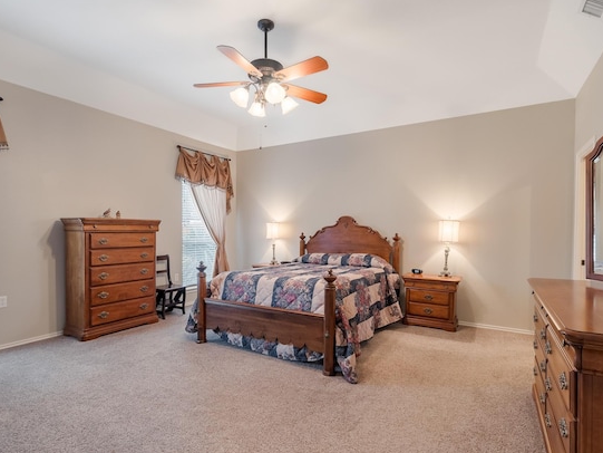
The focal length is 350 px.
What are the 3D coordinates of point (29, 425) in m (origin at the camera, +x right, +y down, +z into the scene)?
(-1.66, 1.21, 2.15)

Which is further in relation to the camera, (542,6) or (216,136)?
(216,136)

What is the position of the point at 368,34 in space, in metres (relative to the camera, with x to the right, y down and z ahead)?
(0.61, -1.76, 3.24)

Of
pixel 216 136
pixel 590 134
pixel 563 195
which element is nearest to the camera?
pixel 590 134

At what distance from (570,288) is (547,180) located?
2.40 metres

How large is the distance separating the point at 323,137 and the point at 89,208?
3.40m

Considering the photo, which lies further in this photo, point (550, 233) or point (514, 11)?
point (550, 233)

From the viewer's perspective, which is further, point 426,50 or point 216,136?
point 216,136

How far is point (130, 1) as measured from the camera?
2868 millimetres

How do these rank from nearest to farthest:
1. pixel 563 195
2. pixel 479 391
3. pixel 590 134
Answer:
pixel 479 391, pixel 590 134, pixel 563 195

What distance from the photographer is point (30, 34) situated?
3.42 meters

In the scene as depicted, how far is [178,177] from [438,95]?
3776 mm

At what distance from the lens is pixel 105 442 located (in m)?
2.01

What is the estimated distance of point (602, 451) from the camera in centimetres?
123

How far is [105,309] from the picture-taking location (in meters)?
3.91

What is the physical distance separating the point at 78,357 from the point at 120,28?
3.07 metres

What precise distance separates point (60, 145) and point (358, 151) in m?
3.80

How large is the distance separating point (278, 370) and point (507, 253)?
10.1ft

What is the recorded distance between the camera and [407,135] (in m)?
4.91

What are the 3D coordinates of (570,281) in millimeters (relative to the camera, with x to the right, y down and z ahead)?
(1866, 383, 2486)

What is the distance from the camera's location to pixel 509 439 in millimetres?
2082

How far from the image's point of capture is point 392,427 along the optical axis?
219 centimetres

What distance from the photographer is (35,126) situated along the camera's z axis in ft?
12.2
